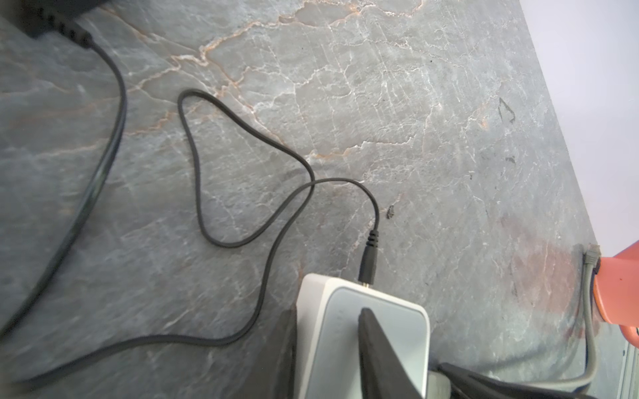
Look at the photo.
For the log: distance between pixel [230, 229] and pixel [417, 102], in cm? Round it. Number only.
17
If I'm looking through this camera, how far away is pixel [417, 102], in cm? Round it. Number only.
19
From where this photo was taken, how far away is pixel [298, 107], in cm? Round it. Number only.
13
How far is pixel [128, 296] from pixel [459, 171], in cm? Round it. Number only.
24
